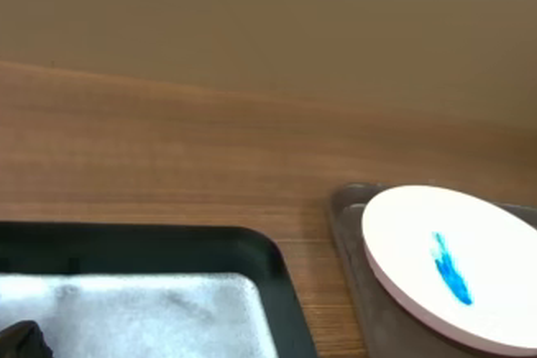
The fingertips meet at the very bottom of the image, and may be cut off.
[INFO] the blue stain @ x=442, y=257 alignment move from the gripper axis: Right: 10.1 cm, down: 19.1 cm
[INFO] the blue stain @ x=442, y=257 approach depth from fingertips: 28.7 cm
